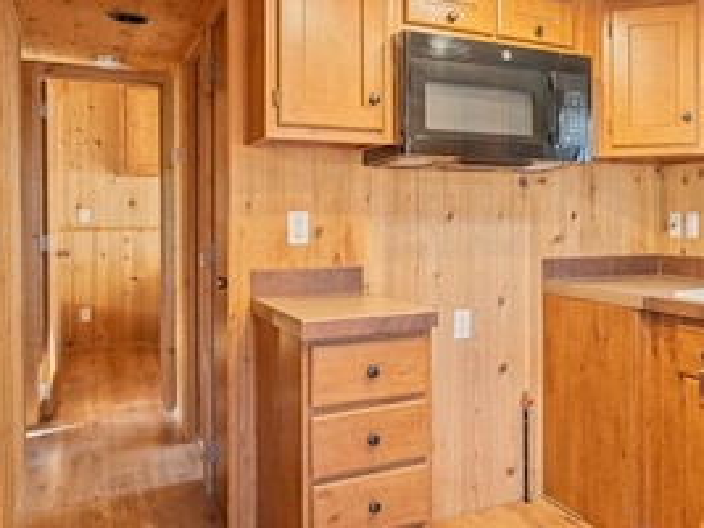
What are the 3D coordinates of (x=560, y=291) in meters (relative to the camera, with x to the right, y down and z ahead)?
(0.91, 0.12, 3.03)

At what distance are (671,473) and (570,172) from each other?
138cm

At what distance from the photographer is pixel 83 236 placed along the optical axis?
722cm

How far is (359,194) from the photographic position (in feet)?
9.76

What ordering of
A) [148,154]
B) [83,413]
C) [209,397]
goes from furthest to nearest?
[148,154], [83,413], [209,397]

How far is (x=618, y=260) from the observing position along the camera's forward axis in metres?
3.24

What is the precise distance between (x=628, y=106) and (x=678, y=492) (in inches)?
60.7

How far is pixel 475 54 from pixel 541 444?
174cm

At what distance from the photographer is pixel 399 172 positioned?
9.88ft

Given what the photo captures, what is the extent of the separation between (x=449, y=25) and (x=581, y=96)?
0.59 meters

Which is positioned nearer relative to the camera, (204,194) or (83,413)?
(204,194)

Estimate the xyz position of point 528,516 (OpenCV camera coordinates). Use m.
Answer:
(0.76, 1.07, 3.04)

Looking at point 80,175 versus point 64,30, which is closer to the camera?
point 64,30

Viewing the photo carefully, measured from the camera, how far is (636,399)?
8.53ft

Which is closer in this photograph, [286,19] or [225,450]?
[286,19]

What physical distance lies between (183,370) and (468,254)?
233cm

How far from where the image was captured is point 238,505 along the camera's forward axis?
2874 mm

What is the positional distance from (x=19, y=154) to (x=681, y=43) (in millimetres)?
3186

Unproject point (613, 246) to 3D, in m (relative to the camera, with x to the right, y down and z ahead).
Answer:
(1.23, -0.08, 3.23)

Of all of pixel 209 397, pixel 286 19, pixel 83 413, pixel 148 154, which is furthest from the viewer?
pixel 148 154

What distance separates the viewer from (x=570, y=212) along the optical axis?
3.17 m

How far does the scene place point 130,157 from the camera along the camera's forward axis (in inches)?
281

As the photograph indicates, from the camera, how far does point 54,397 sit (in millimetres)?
5558
